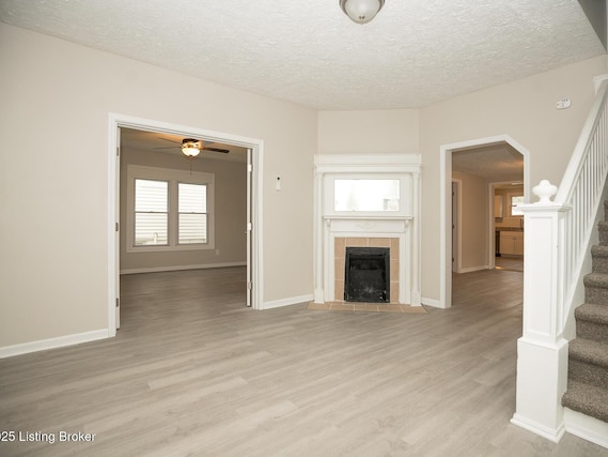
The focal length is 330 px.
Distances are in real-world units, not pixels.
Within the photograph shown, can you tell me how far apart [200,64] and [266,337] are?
9.21ft

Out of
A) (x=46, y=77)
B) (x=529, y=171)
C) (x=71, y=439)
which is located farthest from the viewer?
(x=529, y=171)

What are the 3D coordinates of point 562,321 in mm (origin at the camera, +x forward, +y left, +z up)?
(1699, -1387, -498)

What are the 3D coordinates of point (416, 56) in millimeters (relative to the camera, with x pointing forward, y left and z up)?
(3102, -1080, 1649)

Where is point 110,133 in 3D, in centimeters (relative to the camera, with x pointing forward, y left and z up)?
(319, 182, 90)

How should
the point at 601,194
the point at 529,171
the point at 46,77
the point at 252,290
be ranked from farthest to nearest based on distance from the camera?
the point at 252,290 → the point at 529,171 → the point at 46,77 → the point at 601,194

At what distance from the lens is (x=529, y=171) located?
3.50 metres

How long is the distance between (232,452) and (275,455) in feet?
0.67

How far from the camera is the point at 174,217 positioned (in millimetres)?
7807

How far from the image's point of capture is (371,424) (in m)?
1.75

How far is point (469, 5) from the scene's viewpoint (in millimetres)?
2378

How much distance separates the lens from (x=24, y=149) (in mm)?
2801

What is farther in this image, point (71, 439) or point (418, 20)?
point (418, 20)

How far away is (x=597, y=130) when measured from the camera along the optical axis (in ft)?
8.18

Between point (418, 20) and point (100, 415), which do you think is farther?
point (418, 20)

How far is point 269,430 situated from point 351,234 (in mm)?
3080

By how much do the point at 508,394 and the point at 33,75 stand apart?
432 cm

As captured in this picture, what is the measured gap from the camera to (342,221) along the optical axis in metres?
4.53

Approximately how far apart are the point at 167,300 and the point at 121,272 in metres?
3.02

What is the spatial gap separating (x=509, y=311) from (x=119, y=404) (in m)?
4.20

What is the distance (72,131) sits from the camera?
9.87 ft

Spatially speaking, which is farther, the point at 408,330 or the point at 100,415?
the point at 408,330

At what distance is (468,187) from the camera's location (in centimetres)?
801
